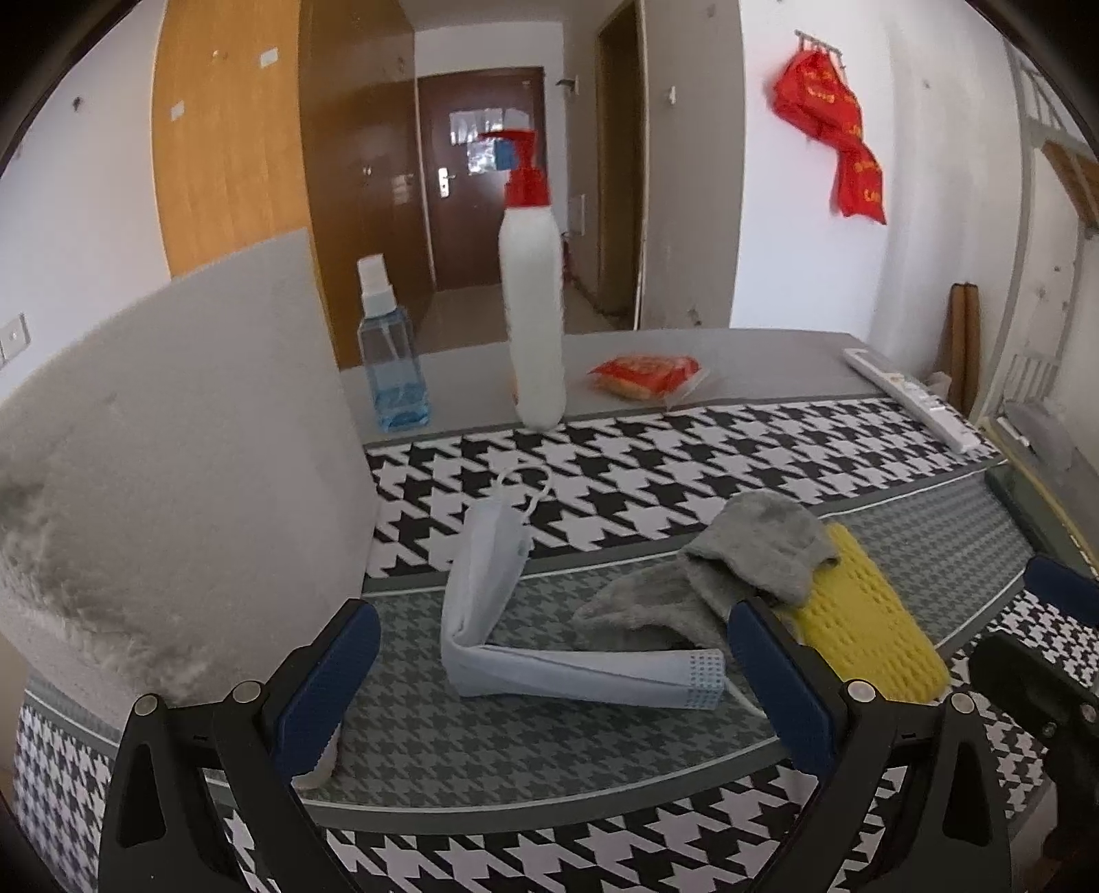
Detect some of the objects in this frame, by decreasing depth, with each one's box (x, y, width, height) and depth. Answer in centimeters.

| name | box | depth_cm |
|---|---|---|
| red snack packet | [591, 355, 111, 46] | 31.0 |
| blue spray bottle | [359, 255, 72, 177] | 27.1 |
| white pump bottle | [492, 131, 75, 300] | 21.6 |
| white face mask | [440, 466, 286, 243] | 17.3 |
| gray cloth | [574, 490, 263, 167] | 16.4 |
| yellow sponge | [793, 524, 157, 179] | 14.0 |

